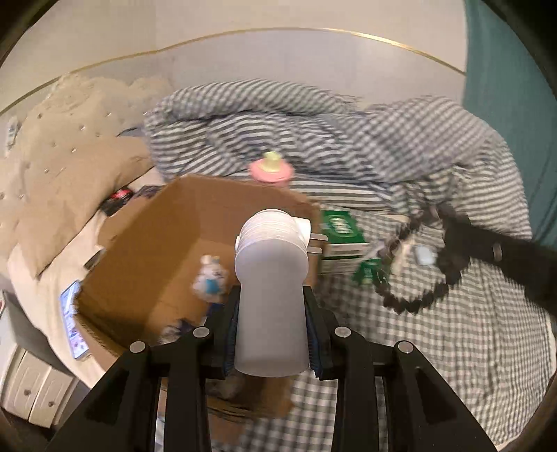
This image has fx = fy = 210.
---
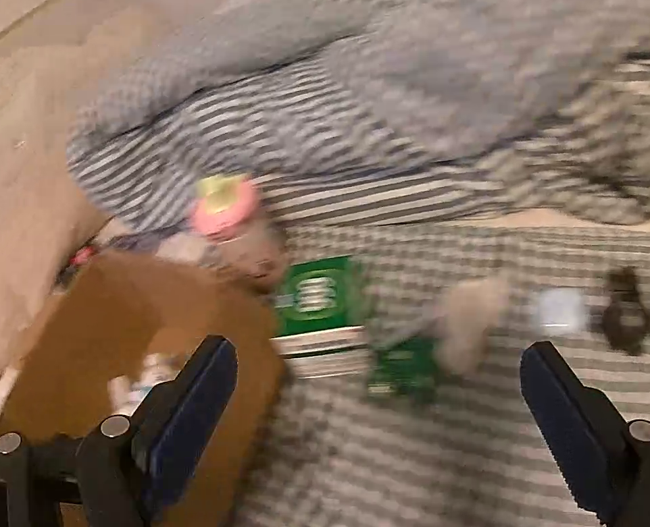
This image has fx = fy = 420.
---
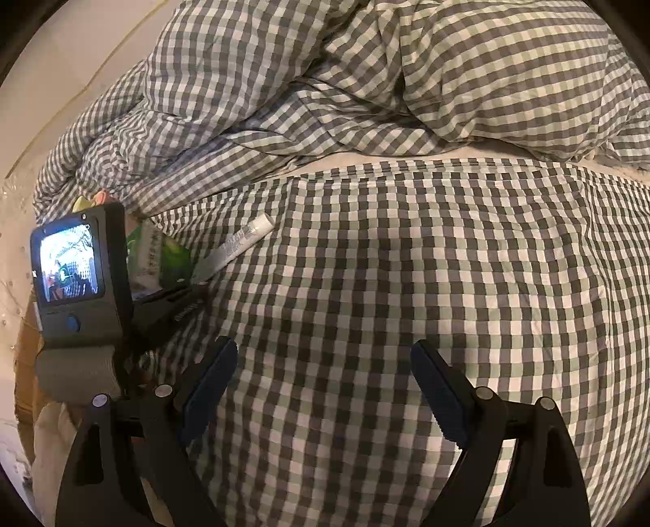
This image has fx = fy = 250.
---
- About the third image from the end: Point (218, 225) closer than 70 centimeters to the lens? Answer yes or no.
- yes
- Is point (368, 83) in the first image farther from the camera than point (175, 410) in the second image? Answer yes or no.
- yes
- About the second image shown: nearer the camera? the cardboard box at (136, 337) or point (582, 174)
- point (582, 174)
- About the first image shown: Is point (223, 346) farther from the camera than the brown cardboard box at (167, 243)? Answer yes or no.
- no
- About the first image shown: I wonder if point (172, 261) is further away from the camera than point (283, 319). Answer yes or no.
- yes
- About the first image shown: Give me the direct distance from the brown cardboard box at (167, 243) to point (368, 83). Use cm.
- approximately 127.8 centimeters
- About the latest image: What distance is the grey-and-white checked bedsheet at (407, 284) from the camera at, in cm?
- approximately 18.1 centimeters
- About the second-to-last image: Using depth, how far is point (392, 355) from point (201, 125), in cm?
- approximately 40.9 centimeters
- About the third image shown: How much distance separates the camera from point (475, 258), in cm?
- approximately 17.1 centimeters
